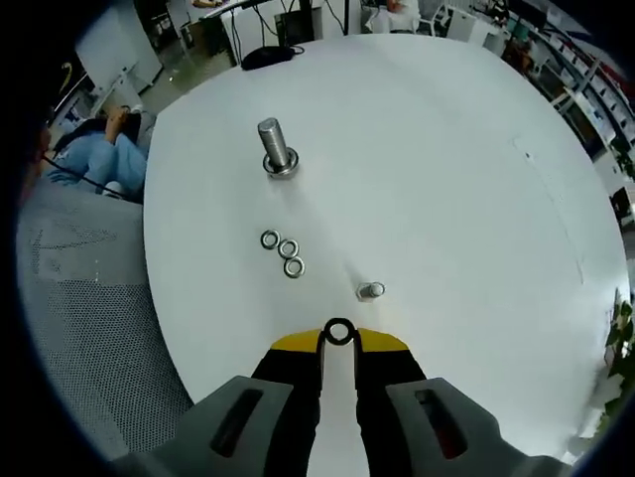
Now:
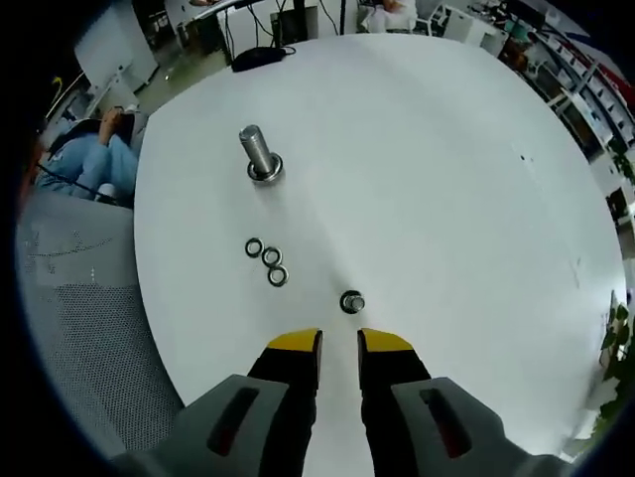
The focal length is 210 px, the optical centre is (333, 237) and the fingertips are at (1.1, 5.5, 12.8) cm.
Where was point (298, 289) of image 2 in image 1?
[314, 281]
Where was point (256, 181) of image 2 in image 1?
[272, 174]
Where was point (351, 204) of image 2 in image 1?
[365, 198]
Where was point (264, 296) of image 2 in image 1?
[279, 288]
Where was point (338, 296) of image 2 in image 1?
[354, 287]
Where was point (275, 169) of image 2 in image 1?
[290, 163]
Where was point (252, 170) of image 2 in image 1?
[267, 163]
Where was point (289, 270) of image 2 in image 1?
[305, 262]
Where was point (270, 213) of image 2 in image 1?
[286, 206]
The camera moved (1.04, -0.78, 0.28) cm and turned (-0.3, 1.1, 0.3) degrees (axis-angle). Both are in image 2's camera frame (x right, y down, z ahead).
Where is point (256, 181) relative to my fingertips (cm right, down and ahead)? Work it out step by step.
Same point in image 1: (272, 174)
Lens distortion: too large to triangulate
Estimated depth ≈ 19.2 cm
Right of the camera ≈ -7.6 cm
Down from the camera ≈ -5.5 cm
Offset = (right, down, depth) − fingertips = (-7.6, -5.5, 19.2) − (1.1, 5.5, 12.8) = (-8.7, -11.0, 6.4) cm
Would the fingertips close on that exact spot? no
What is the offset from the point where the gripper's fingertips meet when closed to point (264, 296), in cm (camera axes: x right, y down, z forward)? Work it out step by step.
Same point in image 1: (279, 288)
Lens distortion: too large to triangulate
Estimated depth ≈ 17.2 cm
Right of the camera ≈ -6.1 cm
Down from the camera ≈ 5.2 cm
Offset = (right, down, depth) − fingertips = (-6.1, 5.2, 17.2) − (1.1, 5.5, 12.8) = (-7.2, -0.3, 4.4) cm
Would the fingertips close on that exact spot? no
